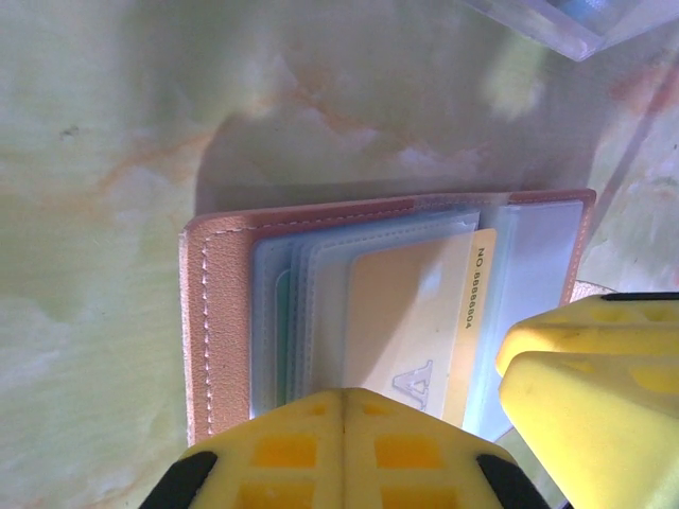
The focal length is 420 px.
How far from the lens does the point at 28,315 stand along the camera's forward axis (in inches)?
2.47

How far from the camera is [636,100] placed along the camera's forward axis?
18.9cm

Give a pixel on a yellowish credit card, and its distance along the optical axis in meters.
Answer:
(410, 308), 0.106 meters

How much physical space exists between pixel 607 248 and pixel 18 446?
253mm

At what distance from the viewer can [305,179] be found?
88 millimetres

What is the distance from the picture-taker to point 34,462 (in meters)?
0.07

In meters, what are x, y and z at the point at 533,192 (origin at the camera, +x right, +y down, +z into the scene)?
(0.065, -0.021, 0.139)

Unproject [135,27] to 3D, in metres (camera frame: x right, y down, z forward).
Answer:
(-0.030, -0.034, 0.061)

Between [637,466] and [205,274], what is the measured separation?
0.09 m

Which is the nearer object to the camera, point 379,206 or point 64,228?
point 64,228

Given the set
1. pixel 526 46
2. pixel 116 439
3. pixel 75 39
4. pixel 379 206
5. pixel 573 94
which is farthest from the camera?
pixel 573 94

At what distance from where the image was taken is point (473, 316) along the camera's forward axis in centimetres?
13.0

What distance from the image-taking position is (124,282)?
0.07 m

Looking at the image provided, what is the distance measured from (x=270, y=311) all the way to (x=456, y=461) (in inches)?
1.66

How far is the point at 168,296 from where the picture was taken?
76 millimetres

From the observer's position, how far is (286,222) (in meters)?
0.08

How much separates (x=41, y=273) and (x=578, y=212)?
170 mm

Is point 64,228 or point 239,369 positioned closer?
point 64,228
